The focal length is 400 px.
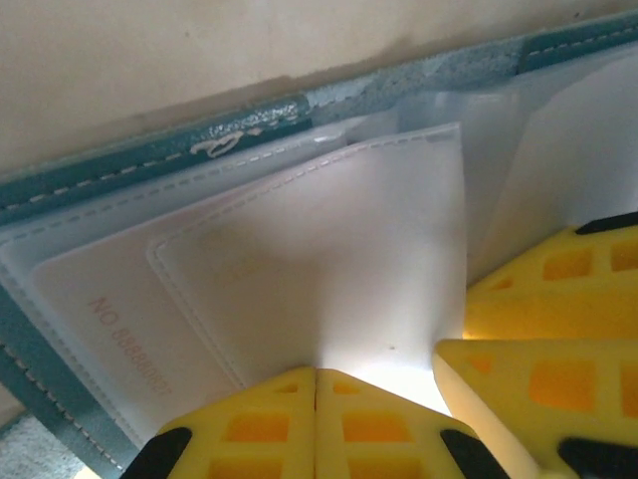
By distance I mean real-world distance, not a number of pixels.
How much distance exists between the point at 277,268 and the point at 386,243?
0.023m

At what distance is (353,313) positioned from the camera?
8.6cm

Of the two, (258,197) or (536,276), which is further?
(536,276)

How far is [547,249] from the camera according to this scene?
0.096m

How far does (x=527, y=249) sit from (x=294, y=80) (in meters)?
0.076

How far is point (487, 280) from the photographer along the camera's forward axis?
0.099 meters

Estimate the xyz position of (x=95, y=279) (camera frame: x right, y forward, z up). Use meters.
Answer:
(-0.035, 0.061, -0.006)

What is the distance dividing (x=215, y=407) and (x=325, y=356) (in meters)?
0.028

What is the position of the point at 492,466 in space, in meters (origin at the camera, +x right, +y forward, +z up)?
(0.025, 0.056, -0.032)

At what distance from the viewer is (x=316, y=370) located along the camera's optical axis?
88 mm

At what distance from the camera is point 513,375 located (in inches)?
2.82

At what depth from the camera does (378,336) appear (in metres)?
0.092

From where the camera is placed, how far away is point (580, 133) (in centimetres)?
9.3

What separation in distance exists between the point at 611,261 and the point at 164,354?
0.305 feet

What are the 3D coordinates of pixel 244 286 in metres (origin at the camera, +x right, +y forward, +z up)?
(-0.014, 0.073, -0.009)

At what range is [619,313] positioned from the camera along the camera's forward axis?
0.079 meters

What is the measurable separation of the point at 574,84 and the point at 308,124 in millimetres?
61

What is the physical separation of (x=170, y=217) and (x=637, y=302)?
0.286 feet

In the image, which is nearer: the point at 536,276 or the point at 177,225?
the point at 177,225

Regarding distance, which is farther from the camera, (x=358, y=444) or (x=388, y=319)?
(x=388, y=319)

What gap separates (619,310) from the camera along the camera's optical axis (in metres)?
0.079
